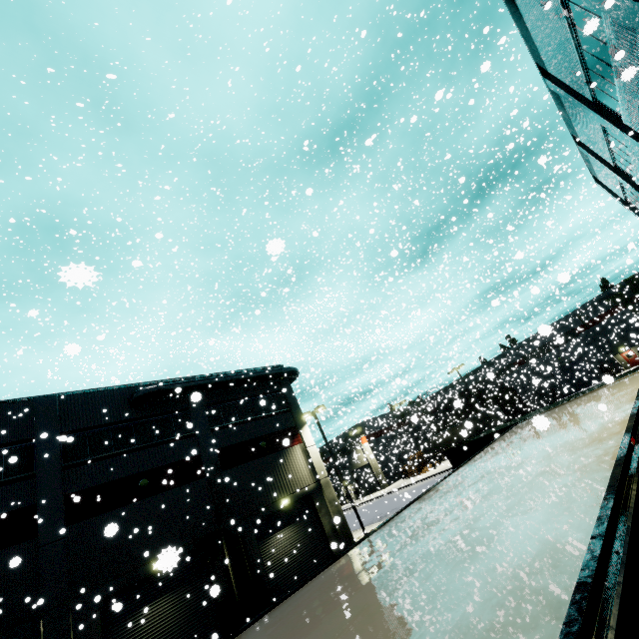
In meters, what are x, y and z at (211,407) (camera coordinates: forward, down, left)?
(23.28, 6.44, 7.89)

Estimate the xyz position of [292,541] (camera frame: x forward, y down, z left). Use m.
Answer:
(21.16, 14.71, 1.82)

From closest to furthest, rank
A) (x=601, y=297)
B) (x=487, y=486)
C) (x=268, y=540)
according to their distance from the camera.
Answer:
(x=487, y=486)
(x=268, y=540)
(x=601, y=297)

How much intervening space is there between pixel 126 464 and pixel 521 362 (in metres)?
61.3

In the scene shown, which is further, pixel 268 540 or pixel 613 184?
pixel 613 184

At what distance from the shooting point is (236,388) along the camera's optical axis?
2527 centimetres

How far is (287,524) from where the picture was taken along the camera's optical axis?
21625mm

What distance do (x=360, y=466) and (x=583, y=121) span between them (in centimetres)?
5455

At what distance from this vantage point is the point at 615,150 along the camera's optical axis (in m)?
16.1

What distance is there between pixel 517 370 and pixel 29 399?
2596 inches

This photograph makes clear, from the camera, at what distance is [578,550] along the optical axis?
55.8 inches

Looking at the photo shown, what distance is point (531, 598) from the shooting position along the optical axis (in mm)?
1259

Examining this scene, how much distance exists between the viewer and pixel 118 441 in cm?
1889

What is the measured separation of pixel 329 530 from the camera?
2267 centimetres

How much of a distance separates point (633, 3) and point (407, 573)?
409 inches

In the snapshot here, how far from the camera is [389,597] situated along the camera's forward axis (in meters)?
1.88

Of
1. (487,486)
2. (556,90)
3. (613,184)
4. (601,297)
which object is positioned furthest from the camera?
(601,297)

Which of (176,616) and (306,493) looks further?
(306,493)

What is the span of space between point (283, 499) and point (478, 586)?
23674mm

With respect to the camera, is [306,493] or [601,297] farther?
[601,297]

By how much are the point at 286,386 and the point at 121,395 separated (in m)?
12.3

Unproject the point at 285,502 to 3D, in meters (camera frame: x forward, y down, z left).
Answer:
(21.91, 12.56, 2.36)

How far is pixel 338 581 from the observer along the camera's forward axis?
8.64 feet
